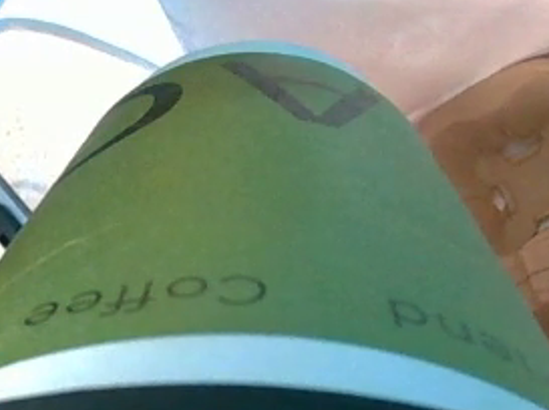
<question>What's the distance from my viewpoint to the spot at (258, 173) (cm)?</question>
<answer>About 7.9 cm from the camera.</answer>
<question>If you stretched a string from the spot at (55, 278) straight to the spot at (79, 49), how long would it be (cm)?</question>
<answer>Around 63.8 cm, point to point.</answer>
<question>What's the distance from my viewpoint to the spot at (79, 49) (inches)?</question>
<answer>Somewhere near 26.5 in.</answer>
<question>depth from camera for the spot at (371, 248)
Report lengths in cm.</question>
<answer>The camera is 6.9 cm from the spot at (371, 248).</answer>
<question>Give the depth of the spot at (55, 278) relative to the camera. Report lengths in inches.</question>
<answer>Its depth is about 2.7 in.</answer>
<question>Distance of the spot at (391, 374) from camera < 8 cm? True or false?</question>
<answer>true</answer>
